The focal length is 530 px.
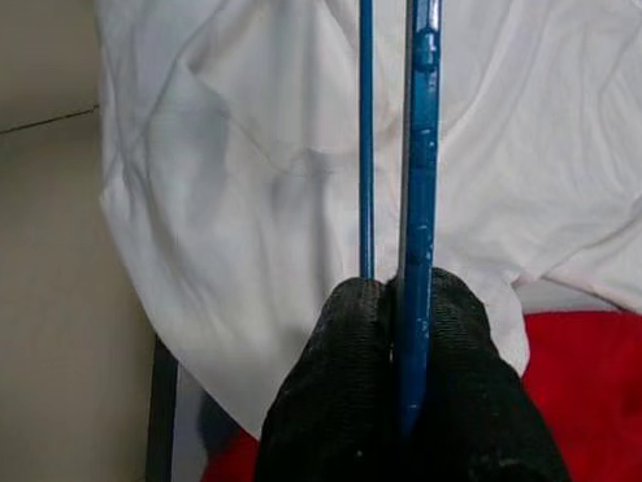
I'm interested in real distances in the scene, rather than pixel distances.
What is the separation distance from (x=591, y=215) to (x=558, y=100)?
2.93 inches

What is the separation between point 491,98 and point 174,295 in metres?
0.184

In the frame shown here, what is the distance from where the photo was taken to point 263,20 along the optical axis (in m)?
0.175

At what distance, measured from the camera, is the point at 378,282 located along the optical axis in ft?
0.288

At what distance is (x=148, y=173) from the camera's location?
155 mm

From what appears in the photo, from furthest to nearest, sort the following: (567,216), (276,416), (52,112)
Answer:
(52,112) → (567,216) → (276,416)

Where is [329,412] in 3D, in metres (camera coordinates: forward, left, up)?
(0.061, -0.001, -0.020)

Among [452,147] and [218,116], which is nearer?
[218,116]

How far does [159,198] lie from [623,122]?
0.358 m

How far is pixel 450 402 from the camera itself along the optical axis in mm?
61

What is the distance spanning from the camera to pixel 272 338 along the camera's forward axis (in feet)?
0.537

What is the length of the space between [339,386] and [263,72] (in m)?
0.134

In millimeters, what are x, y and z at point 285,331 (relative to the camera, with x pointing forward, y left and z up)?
(165, 11, -29)

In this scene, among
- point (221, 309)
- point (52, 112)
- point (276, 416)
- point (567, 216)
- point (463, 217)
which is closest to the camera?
point (276, 416)

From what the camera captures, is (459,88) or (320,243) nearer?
(320,243)

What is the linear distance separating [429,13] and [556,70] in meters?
0.288

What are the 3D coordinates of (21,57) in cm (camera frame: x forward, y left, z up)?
(87.1, 48.6, 29.8)

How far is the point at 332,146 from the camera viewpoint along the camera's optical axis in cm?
18.3

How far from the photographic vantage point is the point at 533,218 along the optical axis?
269 mm

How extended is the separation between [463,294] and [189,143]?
10.7 centimetres

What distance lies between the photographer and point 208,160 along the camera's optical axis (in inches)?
6.34

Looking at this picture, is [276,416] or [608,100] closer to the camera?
[276,416]

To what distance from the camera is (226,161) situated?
6.42 inches
